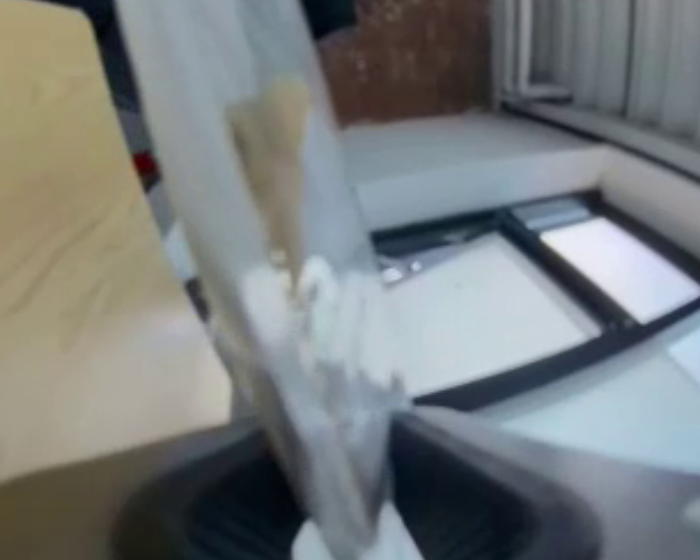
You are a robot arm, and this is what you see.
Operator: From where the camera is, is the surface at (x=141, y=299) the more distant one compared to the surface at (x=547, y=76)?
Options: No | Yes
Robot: No
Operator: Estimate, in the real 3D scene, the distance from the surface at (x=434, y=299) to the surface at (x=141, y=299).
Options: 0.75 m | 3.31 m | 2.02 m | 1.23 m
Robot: 1.23 m
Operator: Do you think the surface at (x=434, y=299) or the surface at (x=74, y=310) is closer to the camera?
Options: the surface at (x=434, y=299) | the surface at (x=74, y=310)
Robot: the surface at (x=74, y=310)
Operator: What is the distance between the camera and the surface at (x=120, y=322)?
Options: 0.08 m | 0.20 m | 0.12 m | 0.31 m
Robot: 0.31 m
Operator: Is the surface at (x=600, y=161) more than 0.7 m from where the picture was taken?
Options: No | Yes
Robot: Yes
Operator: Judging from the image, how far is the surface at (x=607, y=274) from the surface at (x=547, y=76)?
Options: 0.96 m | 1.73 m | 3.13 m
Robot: 1.73 m
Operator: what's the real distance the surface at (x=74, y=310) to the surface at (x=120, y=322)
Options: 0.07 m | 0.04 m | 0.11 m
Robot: 0.07 m
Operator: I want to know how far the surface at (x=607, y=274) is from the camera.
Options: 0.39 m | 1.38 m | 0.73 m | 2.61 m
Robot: 1.38 m
